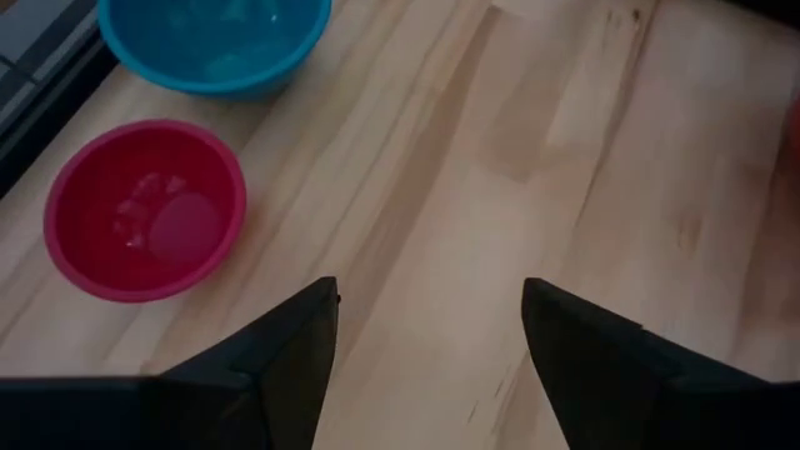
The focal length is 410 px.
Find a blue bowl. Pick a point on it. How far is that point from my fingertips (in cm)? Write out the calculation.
Where the fingertips would meet: pixel (440, 300), depth ≈ 11.0 cm
Blue bowl: pixel (223, 49), depth ≈ 33.1 cm
Ahead = object depth - fingertip depth = 33.1 - 11.0 = 22.1 cm
Right of the fingertips ≈ -15.9 cm
Down from the fingertips ≈ -16.7 cm
Straight-line distance = √(ahead² + right² + down²) = √(22.1² + (-15.9)² + (-16.7)²) = 31.9 cm
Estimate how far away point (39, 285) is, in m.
0.278
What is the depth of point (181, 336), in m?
0.274
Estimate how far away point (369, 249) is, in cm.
29.9
